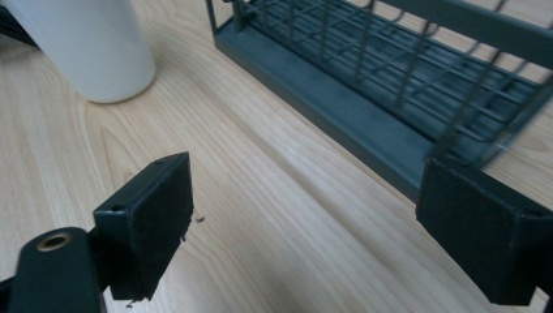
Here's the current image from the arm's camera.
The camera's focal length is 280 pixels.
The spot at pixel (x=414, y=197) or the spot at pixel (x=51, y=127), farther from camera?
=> The spot at pixel (x=51, y=127).
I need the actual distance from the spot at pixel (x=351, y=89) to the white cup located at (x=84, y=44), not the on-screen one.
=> 17.8 cm.
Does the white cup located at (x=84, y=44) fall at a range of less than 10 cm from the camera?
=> No.
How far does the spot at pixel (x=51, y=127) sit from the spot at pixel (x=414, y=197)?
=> 25.8 cm.
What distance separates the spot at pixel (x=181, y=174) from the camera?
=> 8.5 cm.
